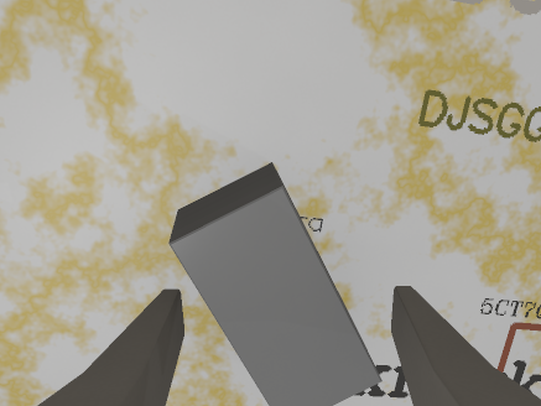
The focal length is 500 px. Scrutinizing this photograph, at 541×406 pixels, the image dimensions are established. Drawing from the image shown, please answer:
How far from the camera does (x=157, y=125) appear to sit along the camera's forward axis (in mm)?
144

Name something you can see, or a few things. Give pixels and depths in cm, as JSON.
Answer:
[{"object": "block", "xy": [272, 296], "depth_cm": 13.1}]

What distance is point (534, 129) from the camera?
0.154 meters

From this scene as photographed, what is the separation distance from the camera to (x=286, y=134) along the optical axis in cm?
14.8

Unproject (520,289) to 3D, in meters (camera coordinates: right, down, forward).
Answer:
(0.086, 0.030, 0.170)

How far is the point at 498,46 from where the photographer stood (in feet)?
0.478

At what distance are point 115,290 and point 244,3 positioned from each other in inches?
3.65

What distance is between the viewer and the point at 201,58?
139 millimetres

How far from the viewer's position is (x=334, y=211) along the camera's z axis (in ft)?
0.512

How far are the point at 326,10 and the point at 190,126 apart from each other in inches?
1.96

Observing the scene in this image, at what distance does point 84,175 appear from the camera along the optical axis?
5.74 inches

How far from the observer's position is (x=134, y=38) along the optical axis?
13.6cm

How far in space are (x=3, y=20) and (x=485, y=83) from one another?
5.30 inches

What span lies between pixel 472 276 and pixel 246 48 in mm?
104

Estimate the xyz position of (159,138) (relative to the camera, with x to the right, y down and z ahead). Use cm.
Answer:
(-3.2, -1.8, 14.5)
